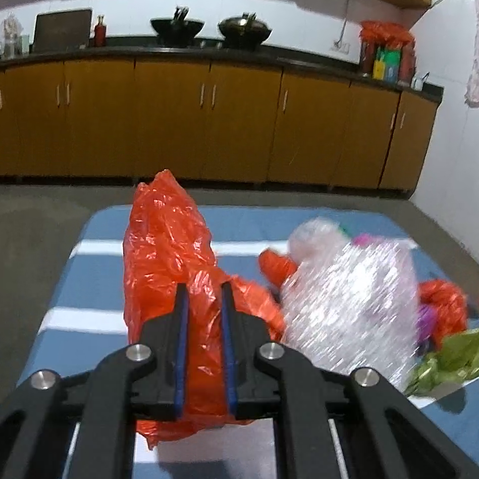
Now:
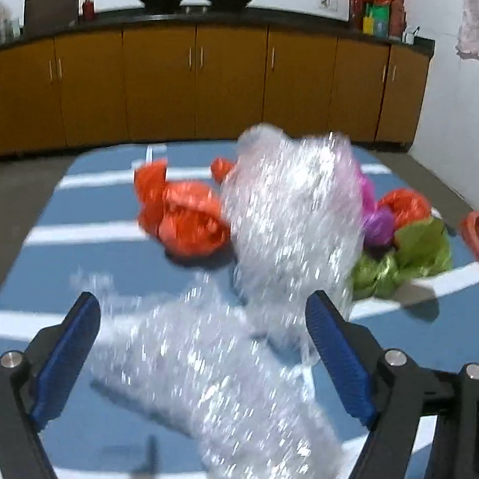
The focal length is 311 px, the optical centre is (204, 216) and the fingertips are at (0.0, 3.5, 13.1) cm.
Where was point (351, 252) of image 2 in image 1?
[408, 366]
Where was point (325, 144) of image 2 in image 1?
[387, 253]
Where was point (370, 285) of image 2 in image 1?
[413, 385]
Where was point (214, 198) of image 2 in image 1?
[273, 306]
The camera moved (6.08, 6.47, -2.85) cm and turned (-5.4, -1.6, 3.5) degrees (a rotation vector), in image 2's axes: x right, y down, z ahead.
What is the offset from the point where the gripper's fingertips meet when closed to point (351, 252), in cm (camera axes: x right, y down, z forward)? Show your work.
In image 1: (408, 366)
Lens distortion: too large to triangulate
Estimated depth ≈ 22.0 cm
Right of the camera ≈ 11.3 cm
Down from the camera ≈ 2.8 cm
From the fingertips = (right, down, depth) − fingertips = (11.3, 2.8, 22.0) − (0.0, 3.5, 13.1) = (11.3, -0.7, 8.9) cm
Between the fingers? no
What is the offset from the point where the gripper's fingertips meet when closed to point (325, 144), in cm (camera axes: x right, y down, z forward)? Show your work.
In image 1: (387, 253)
Lens distortion: too large to triangulate
Estimated depth ≈ 26.5 cm
Right of the camera ≈ 11.1 cm
Down from the camera ≈ -6.6 cm
From the fingertips = (right, down, depth) − fingertips = (11.1, -6.6, 26.5) − (0.0, 3.5, 13.1) = (11.1, -10.1, 13.4) cm
Between the fingers? no
